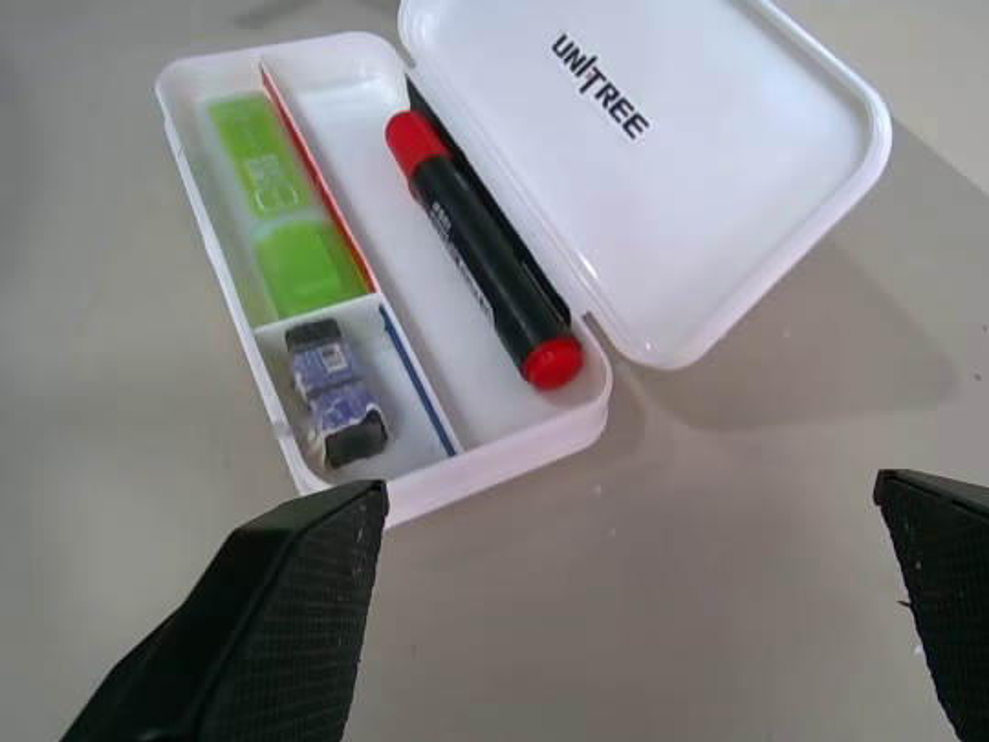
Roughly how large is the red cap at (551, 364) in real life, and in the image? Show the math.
True span ≈ 1.7 cm
Edge pixels: (532, 384), (575, 341)
Span in the image = √((575 − 532)² + (384 − 341)²) = 61 px
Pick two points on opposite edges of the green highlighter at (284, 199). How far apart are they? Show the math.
True span ≈ 2.6 cm
Edge pixels: (237, 220), (313, 187)
Span in the image = √((313 − 237)² + (220 − 187)²) = 83 px
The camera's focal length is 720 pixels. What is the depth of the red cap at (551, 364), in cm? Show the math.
Distance = focal length × true span ÷ span in the image = 720 × 1.7 ÷ 61 = 20.1 cm
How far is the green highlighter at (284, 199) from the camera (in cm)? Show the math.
Distance = focal length × true span ÷ span in the image = 720 × 2.6 ÷ 83 = 22.6 cm
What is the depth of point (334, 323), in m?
0.203
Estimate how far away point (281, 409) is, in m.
0.199
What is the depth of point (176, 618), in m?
0.064
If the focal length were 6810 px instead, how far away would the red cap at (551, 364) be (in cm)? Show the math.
Distance = focal length × true span ÷ span in the image = 6810 × 1.7 ÷ 61 = 189.8 cm
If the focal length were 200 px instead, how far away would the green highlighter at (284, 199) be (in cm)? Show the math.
Distance = focal length × true span ÷ span in the image = 200 × 2.6 ÷ 83 = 6.3 cm
